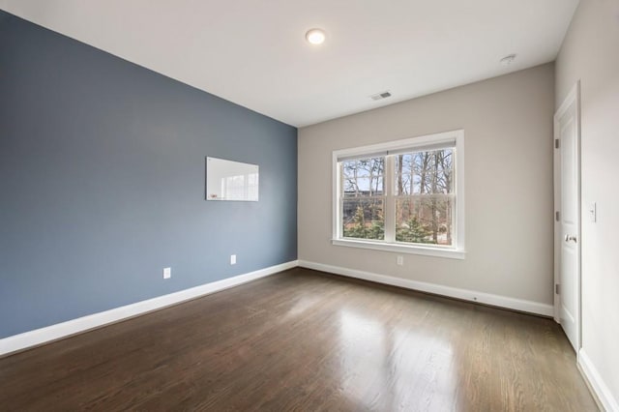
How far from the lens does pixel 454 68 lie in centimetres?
279

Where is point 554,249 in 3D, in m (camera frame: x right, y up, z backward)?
(2.57, -0.45, -2.63)

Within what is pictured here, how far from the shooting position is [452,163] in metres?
3.37

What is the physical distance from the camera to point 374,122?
13.1 feet

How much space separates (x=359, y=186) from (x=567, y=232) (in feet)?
8.46

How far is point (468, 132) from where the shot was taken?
315 centimetres

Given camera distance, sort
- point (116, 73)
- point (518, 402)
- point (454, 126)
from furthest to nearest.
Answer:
1. point (454, 126)
2. point (116, 73)
3. point (518, 402)

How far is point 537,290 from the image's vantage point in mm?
2744

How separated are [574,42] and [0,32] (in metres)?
4.62

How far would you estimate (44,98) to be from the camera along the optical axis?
2.23 metres

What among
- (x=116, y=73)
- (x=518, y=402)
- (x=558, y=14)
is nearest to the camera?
(x=518, y=402)

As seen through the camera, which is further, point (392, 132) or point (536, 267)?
point (392, 132)

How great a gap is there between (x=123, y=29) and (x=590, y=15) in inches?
142

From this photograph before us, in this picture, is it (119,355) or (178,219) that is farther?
(178,219)

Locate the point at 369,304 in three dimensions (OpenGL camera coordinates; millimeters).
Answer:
(743, -1206, -3086)

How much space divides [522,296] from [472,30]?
9.19ft

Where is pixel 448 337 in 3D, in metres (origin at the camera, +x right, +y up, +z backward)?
(1.28, -1.21, -2.31)

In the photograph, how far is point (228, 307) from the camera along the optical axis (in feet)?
9.89

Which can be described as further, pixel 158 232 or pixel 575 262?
pixel 158 232

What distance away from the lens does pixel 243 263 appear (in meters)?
3.96

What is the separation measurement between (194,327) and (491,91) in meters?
4.24

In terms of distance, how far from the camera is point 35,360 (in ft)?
6.43

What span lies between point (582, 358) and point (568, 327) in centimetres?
58
